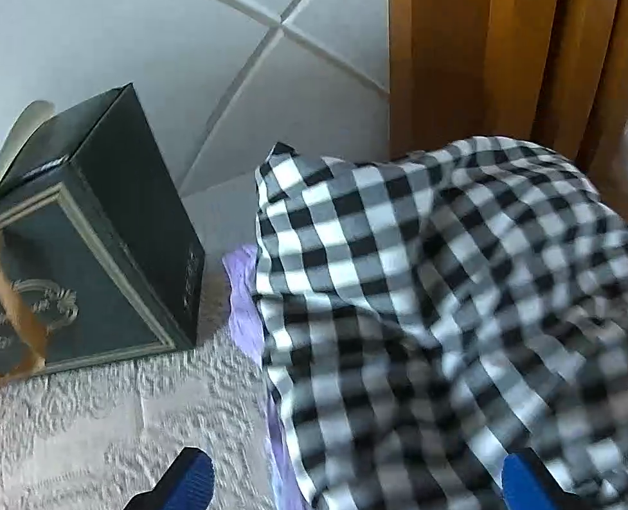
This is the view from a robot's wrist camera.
What's the camera's distance to the dark green gift bag at 74,259? Measure in metres. No need to be exact.
0.20

Which one's nearer, the spot at pixel 24,228 or the spot at pixel 417,46?
spot at pixel 24,228

Depth to the spot at pixel 210,426, please. Measure in metres. No need to be exact.
0.26

For the log: distance between the spot at pixel 203,265 and the dark green gift bag at 74,259? Measure in metres. No need to be exact.
0.17

Length of the straight line joining the spot at pixel 24,228 and the spot at pixel 138,262? Measure in metres. No need to be exact.
0.08

